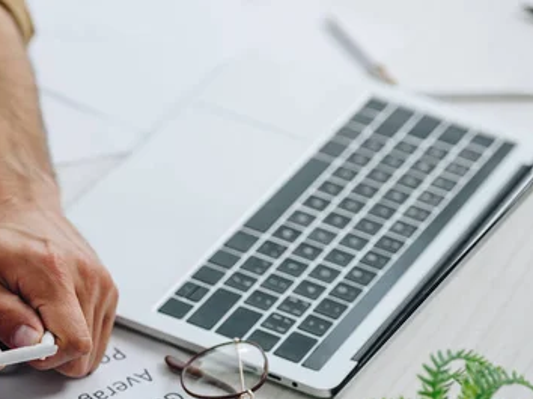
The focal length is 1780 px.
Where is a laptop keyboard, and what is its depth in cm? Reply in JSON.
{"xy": [338, 234], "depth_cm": 131.2}
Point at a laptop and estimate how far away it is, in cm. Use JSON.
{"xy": [300, 216], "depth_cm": 133.1}
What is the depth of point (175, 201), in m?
1.358
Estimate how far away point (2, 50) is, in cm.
145.5
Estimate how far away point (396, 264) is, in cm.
128.0
